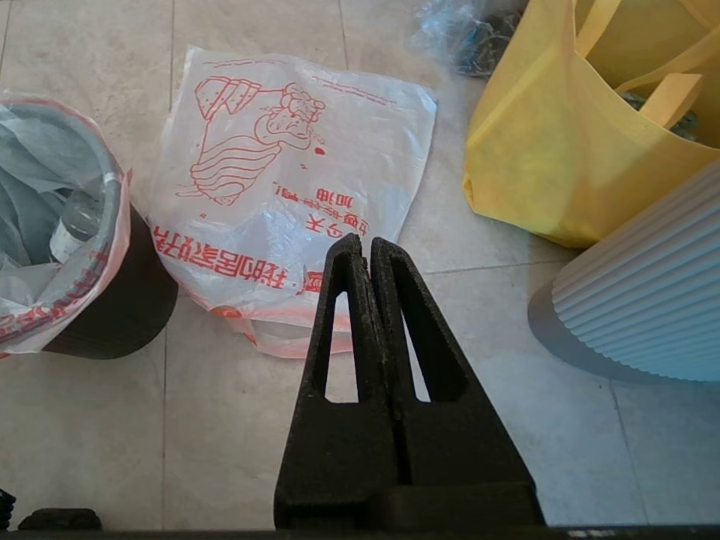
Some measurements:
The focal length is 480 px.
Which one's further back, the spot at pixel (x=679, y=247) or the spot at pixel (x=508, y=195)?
The farther one is the spot at pixel (x=508, y=195).
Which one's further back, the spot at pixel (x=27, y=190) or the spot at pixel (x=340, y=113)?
The farther one is the spot at pixel (x=340, y=113).
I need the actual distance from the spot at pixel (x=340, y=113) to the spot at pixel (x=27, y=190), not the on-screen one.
About 0.412 m, straight-line.
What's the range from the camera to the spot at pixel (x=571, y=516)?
About 0.591 m.
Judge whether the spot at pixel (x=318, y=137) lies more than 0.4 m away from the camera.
Yes.
